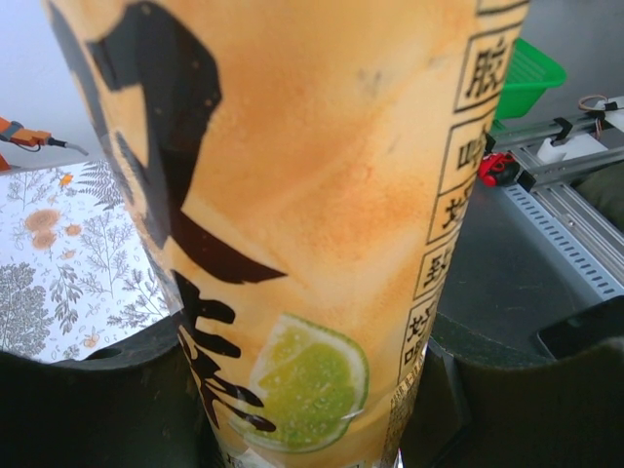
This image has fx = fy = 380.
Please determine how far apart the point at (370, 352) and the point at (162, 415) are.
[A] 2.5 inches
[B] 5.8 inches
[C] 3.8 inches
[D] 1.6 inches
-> D
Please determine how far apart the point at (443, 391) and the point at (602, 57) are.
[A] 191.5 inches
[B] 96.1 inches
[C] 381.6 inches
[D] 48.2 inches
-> D
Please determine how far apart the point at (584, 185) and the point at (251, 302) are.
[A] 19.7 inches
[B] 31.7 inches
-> B
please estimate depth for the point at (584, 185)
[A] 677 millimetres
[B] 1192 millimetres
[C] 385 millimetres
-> A
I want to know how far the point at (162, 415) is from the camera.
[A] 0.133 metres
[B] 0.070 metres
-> B
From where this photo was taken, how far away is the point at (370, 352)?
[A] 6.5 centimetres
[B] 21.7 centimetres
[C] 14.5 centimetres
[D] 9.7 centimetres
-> A
